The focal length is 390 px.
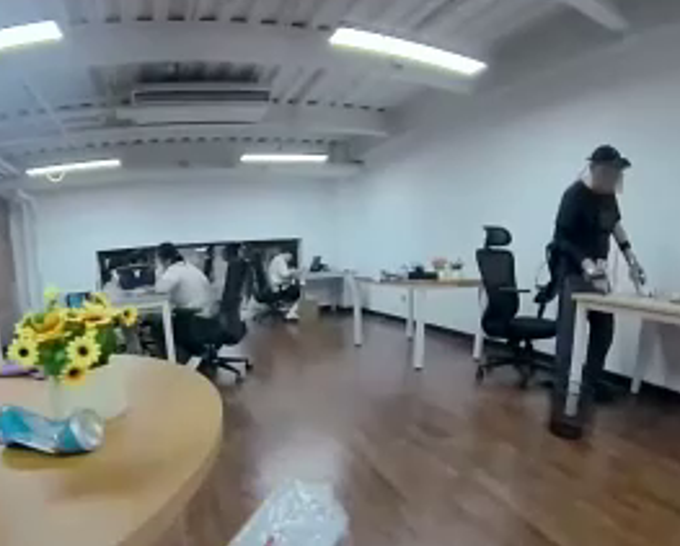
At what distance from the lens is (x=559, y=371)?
2402mm

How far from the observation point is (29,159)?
14.191 feet

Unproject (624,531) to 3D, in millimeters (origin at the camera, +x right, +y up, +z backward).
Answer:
(1061, -834, -1065)

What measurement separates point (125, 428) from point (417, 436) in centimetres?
177.3

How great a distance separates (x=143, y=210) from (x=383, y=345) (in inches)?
145.75

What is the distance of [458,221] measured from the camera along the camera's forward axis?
4299 millimetres

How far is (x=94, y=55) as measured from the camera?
255.5cm

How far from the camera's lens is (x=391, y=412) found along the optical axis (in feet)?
7.345

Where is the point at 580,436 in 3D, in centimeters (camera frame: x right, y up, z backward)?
(132.6, -80.0, -186.0)

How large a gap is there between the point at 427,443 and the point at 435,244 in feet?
10.267

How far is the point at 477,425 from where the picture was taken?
204.1 centimetres

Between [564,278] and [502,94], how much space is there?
2091mm

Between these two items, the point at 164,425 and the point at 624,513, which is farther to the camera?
the point at 624,513

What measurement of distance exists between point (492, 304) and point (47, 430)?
10.163 ft

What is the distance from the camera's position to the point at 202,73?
3.736m

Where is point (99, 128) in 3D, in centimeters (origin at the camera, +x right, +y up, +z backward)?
(-264.0, 178.5, -398.4)

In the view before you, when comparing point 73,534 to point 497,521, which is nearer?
point 73,534

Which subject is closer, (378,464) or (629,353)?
(378,464)

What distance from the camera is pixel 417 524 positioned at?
1191 millimetres

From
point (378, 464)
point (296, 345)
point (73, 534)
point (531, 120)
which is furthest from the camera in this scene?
point (296, 345)

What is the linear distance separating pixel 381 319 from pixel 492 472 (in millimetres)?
4238

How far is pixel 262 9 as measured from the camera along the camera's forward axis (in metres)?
2.843

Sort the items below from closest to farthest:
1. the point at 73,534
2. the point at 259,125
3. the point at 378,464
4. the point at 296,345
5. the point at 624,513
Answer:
the point at 73,534 → the point at 624,513 → the point at 378,464 → the point at 296,345 → the point at 259,125
